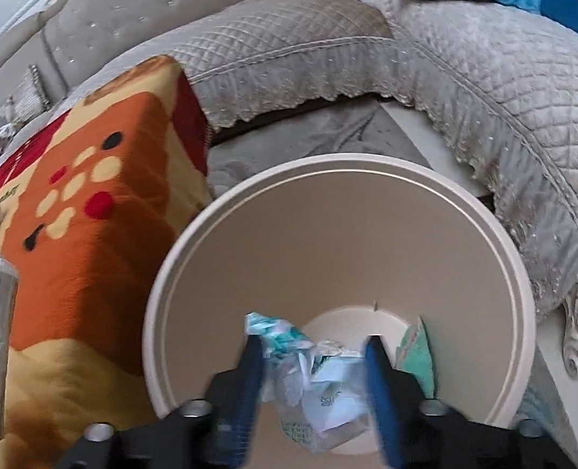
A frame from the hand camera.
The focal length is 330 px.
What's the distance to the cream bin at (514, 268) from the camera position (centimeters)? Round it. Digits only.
17
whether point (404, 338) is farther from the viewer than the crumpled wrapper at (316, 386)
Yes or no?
yes
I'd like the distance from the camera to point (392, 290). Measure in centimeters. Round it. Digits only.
38
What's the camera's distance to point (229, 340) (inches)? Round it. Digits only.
12
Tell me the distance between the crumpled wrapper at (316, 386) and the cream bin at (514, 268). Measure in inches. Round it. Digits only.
6
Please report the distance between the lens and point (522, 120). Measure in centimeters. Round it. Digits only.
41
